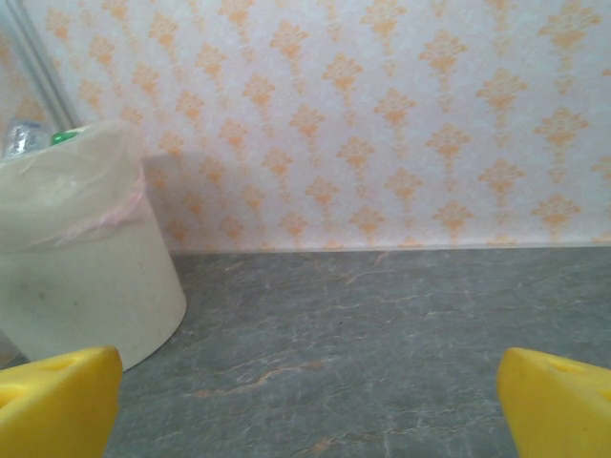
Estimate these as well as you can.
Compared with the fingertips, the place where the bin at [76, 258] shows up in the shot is higher.
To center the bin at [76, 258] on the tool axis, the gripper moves 26.7 centimeters to the left and 14.6 centimeters down.
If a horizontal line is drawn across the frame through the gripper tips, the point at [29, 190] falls above it.
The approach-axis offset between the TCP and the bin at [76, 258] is 29.7 centimeters.
